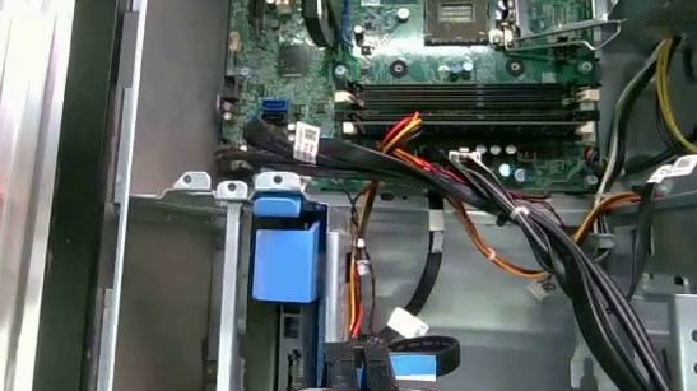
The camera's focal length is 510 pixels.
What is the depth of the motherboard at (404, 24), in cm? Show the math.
True size ~ 23.5 cm
Opposite edges: (231, 24), (594, 24)
Apparent size = 594 - 231 = 363 px
Depth = focal length * true size / apparent size = 510 * 23.5 / 363 = 33.0 cm
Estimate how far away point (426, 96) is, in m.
0.322
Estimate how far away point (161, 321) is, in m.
0.264
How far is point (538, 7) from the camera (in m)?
0.323
